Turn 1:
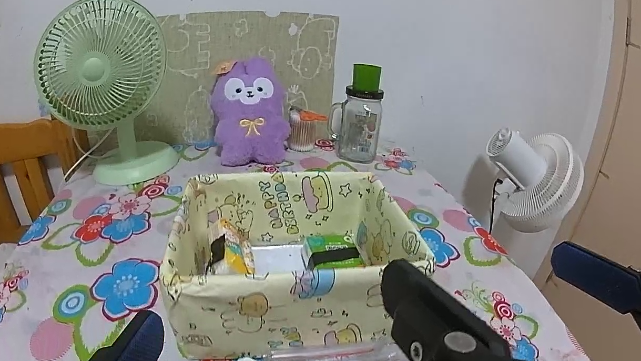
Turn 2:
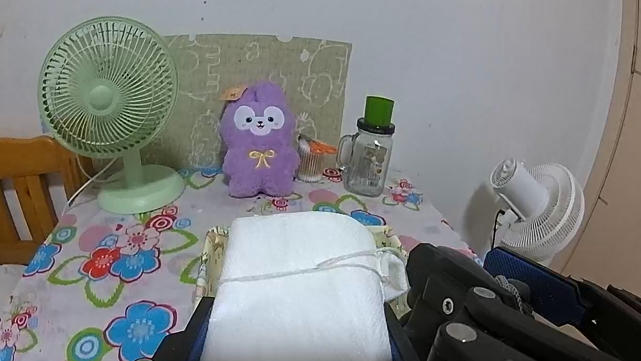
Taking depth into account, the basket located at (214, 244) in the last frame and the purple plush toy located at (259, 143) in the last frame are 28.6 centimetres apart.
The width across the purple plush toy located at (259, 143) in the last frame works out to 13.2 centimetres.
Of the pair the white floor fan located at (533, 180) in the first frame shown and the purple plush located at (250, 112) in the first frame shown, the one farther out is the white floor fan.
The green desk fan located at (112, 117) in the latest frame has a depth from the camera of 37.4 centimetres.
